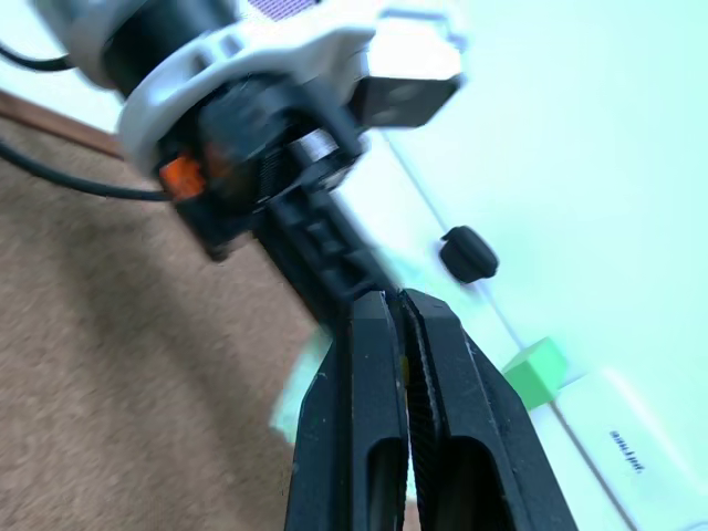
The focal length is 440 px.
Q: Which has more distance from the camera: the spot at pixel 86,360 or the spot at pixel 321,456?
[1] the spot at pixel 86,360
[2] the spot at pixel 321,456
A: [1]
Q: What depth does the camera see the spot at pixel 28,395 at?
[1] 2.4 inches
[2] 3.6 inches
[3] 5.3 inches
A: [3]
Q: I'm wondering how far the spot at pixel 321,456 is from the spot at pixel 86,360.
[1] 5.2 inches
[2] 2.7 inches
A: [1]
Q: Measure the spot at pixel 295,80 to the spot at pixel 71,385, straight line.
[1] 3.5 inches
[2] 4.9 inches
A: [2]
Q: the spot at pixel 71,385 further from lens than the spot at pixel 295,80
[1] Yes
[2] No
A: [1]
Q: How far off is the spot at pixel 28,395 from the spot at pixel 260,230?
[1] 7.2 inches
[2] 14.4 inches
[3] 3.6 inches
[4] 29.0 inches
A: [3]
